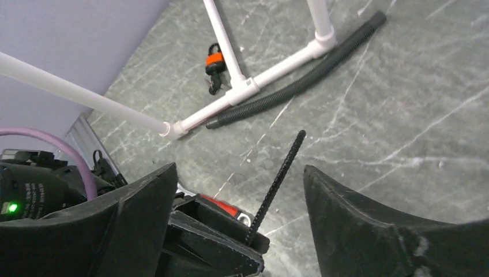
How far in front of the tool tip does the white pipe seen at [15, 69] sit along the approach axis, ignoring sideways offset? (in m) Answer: 0.182 m
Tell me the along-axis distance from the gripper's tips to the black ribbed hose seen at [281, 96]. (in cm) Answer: 29.4 cm
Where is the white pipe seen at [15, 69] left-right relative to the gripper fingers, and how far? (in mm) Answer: left: 287 mm
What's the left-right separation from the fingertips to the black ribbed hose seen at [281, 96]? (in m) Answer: right: 0.067 m
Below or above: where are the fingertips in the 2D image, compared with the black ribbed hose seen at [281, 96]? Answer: below
